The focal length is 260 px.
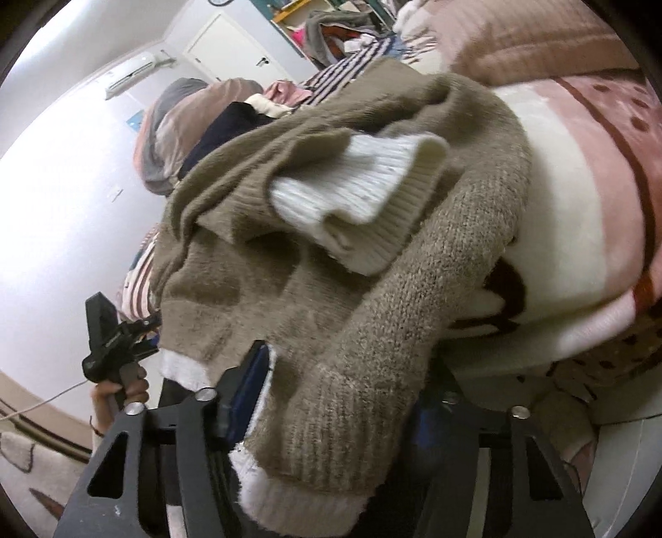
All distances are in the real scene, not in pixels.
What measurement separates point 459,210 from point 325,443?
8.9 cm

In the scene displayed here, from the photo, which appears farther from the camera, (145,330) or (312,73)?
(312,73)

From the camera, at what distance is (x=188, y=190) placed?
202mm

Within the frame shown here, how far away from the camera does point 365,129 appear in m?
0.153

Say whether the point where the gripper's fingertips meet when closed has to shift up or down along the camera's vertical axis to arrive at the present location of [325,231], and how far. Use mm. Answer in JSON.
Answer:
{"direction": "up", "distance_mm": 56}

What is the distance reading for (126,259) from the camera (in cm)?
183.8

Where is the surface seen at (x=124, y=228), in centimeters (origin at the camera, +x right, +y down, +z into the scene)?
(-187.6, -51.1, 182.4)

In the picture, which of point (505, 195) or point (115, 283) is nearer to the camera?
point (505, 195)

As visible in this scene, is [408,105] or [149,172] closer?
[408,105]

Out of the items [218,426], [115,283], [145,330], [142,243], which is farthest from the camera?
[115,283]

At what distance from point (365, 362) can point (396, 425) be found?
0.025 metres

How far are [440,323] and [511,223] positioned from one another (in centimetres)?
4.5

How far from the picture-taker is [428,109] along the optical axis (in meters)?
0.114

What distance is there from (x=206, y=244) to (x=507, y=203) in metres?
0.219

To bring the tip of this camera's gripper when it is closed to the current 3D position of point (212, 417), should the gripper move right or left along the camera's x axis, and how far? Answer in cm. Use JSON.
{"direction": "left", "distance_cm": 3.7}

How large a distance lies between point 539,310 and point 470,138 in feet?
0.303

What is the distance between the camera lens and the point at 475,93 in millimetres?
87

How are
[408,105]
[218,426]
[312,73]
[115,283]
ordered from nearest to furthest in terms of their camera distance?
1. [218,426]
2. [408,105]
3. [115,283]
4. [312,73]

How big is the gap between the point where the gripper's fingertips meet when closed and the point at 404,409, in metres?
0.063

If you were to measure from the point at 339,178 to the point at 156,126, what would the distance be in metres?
1.094

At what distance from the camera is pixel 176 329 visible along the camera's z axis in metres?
0.205

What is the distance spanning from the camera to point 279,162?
10.4 cm

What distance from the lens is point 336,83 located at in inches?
22.15

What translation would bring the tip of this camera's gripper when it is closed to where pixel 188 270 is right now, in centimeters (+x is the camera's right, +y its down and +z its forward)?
(-12.4, -4.8, 8.0)

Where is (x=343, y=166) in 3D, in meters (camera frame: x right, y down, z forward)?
(0.009, -0.053, 0.108)

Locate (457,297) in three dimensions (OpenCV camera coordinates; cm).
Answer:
(4.3, 0.5, 7.5)

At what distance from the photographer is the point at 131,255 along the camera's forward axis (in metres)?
1.879
